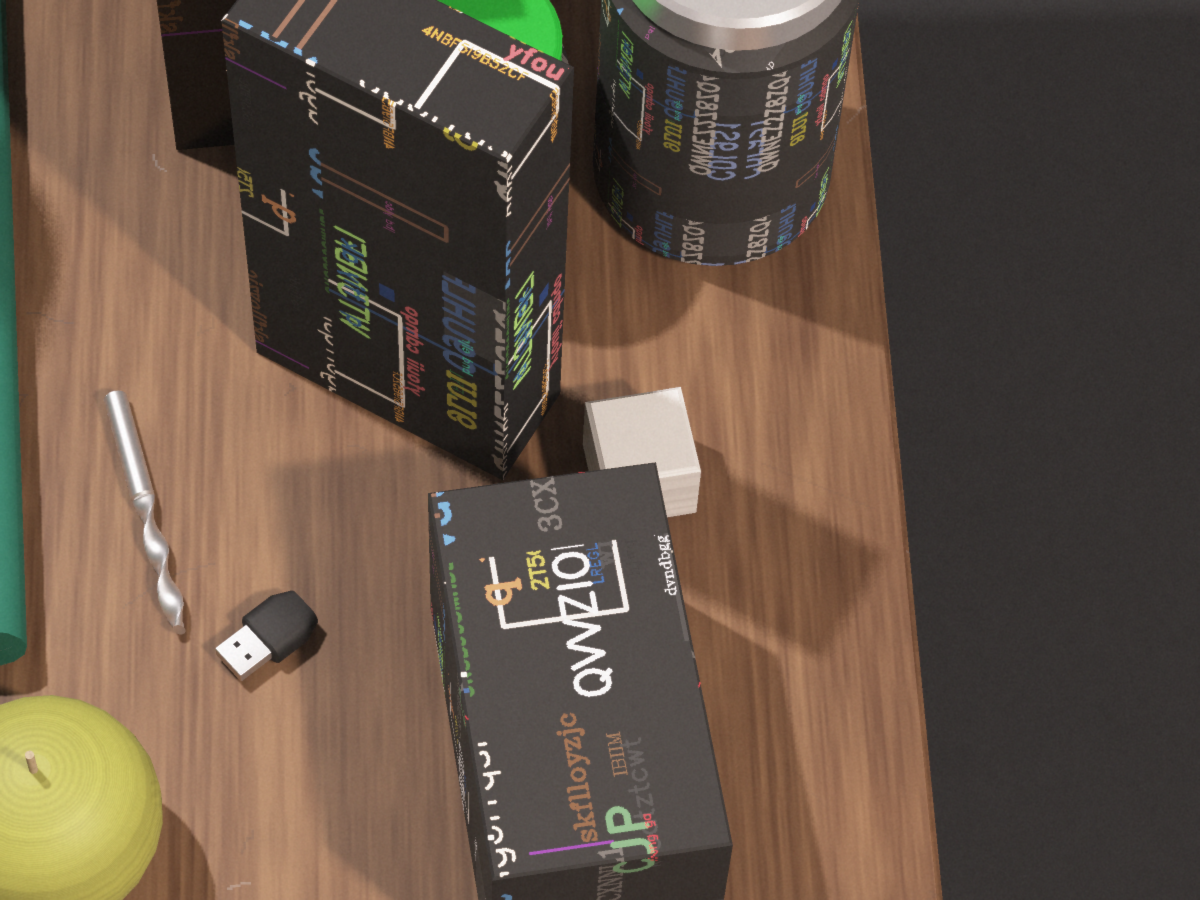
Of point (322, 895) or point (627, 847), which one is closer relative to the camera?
point (627, 847)

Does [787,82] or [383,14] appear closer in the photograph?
[383,14]

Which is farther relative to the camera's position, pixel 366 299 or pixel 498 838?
pixel 366 299

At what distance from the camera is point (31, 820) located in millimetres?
995

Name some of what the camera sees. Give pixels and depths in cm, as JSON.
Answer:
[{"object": "plug", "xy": [268, 634], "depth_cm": 107.8}, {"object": "box", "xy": [575, 691], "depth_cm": 99.9}]

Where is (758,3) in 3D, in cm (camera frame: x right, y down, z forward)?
(4.6, -12.8, 104.1)

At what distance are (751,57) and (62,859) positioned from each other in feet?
0.992

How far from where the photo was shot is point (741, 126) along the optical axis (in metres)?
1.079

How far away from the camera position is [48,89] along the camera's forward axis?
1.180 m

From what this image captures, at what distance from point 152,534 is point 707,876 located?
0.214 m

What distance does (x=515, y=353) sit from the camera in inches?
41.63

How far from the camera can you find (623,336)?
114.2 cm

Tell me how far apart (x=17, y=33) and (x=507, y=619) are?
307mm

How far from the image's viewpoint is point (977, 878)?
1.743 metres

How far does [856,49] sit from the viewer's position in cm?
119.7

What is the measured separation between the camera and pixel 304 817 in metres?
1.061

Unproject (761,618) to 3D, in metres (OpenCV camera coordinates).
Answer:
(0.049, 0.051, 1.096)

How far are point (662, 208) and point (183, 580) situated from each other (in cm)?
18.8
